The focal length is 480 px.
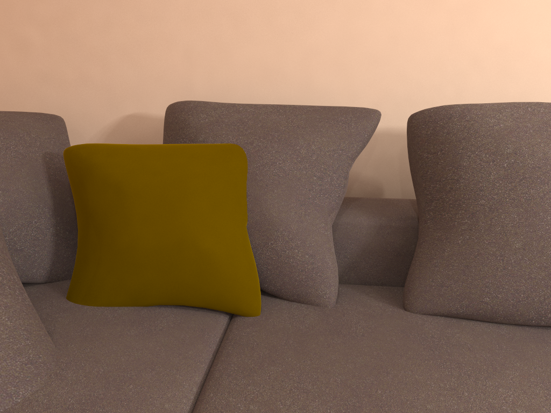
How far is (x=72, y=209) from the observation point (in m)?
1.56

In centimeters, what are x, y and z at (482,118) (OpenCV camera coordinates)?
(57, -24, 131)

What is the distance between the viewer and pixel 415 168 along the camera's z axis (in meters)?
1.43

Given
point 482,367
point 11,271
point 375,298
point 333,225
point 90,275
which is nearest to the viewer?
point 482,367

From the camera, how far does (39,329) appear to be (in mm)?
1081

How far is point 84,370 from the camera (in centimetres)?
102

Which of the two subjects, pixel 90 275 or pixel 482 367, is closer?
pixel 482 367

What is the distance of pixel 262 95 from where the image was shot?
6.14 ft

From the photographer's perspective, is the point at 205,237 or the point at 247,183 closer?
the point at 205,237

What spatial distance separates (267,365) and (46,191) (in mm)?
890

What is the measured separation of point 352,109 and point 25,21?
1.36 metres

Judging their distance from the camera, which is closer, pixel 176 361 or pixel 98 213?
pixel 176 361

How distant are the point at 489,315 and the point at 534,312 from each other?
11cm

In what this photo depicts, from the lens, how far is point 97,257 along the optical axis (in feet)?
4.29

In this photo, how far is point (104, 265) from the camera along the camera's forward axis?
1294 millimetres

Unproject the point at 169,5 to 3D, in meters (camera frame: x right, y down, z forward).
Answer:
(-0.40, -0.77, 1.82)

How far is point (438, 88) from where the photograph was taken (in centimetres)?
179

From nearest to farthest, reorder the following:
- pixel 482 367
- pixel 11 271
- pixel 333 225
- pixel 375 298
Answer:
pixel 482 367, pixel 11 271, pixel 375 298, pixel 333 225

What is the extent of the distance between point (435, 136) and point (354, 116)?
271 millimetres

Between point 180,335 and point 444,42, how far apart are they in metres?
1.37

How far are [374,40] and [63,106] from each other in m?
1.28

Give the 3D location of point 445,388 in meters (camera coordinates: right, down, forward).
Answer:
(0.34, 0.37, 0.97)

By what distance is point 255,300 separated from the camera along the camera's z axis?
51.8 inches
